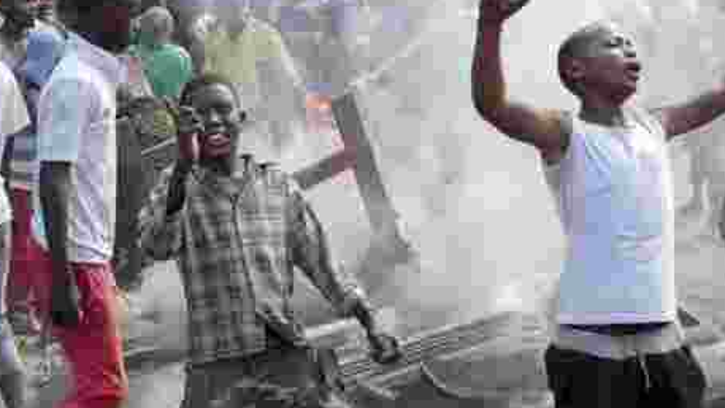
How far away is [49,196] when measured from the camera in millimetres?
4626

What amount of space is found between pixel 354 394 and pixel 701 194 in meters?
6.68

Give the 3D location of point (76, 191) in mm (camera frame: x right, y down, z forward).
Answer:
(-909, -40, 4809)

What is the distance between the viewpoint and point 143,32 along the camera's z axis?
9.37 meters

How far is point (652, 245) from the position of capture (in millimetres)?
4016

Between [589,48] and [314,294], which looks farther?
[314,294]

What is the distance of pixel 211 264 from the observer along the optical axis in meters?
4.27

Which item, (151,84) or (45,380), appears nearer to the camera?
(45,380)

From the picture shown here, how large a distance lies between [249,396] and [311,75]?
9.77 metres

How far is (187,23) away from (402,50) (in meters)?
1.48

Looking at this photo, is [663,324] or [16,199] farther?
[16,199]

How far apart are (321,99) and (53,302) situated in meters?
7.00

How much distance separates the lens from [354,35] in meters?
13.0

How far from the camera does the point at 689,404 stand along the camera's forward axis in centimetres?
402

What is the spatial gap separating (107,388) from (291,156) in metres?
5.90

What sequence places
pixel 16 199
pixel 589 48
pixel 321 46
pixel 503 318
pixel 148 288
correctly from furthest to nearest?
pixel 321 46, pixel 148 288, pixel 16 199, pixel 503 318, pixel 589 48

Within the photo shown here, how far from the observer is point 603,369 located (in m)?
3.97

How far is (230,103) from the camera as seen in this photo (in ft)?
14.3

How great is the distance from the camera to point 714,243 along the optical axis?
10.6m

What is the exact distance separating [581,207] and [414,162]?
5.33 m

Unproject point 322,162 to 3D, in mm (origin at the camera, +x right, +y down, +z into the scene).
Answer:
(-219, -228, 8337)

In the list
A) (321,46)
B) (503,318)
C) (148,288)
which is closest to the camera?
(503,318)

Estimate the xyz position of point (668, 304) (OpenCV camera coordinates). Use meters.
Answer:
(0.83, 0.27, 4.04)
